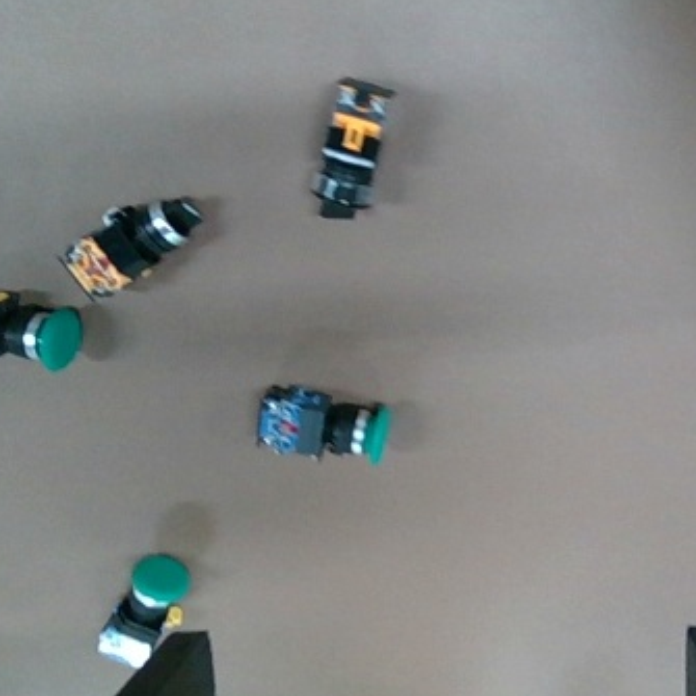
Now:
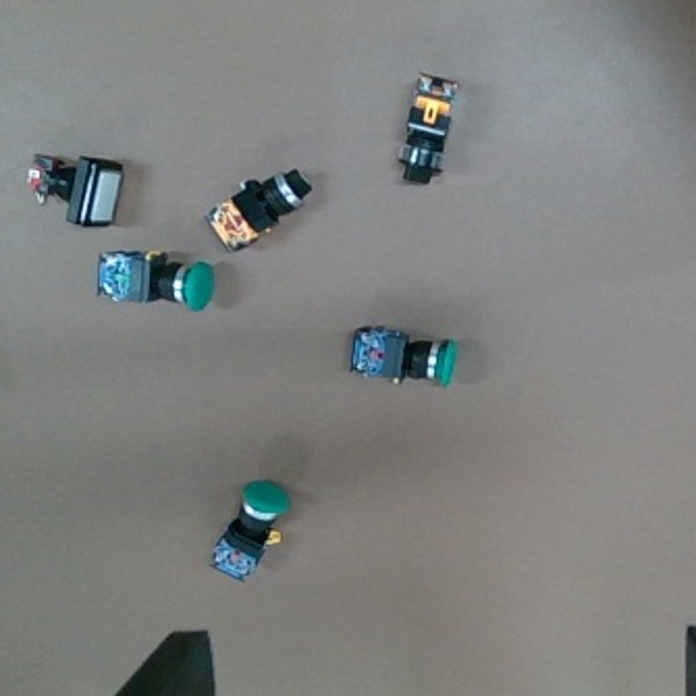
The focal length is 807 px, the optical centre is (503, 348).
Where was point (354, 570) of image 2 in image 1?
[271, 646]
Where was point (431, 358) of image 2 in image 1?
[357, 432]
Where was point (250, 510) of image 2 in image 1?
[140, 596]
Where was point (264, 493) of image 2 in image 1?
[158, 576]
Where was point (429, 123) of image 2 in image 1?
[351, 150]
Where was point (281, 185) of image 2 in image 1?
[157, 220]
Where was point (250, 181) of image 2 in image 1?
[117, 213]
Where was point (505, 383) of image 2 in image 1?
[449, 452]
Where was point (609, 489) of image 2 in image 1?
[568, 566]
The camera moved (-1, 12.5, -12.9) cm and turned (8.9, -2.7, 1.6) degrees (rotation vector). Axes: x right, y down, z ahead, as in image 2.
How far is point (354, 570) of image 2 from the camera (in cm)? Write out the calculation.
In image 1: (271, 646)
Lens distortion: small
Corrected for the turn = (271, 646) rotated by (-8.9, 2.7, -1.6) degrees = (307, 800)
Parallax in y = 800 - 570 = 230 px
Pixels from centre = 800 - 348 = 452 px
Depth = (focal length * move down - pixels from centre * move ahead) / parallax = (807 * 12.5 - 452 * (-12.9)) / 230 = (10087.5 - (-5830.8)) / 230 = 15918.3 / 230 = 69.2 cm
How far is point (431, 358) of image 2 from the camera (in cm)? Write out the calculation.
In image 1: (357, 432)
Lens distortion: small
Corrected for the turn = (357, 432) rotated by (-8.9, 2.7, -1.6) degrees = (397, 564)
Parallax in y = 564 - 358 = 206 px
Pixels from centre = 564 - 348 = 216 px
Depth = (focal length * move down - pixels from centre * move ahead) / parallax = (807 * 12.5 - 216 * (-12.9)) / 206 = (10087.5 - (-2786.4)) / 206 = 12873.9 / 206 = 62.5 cm
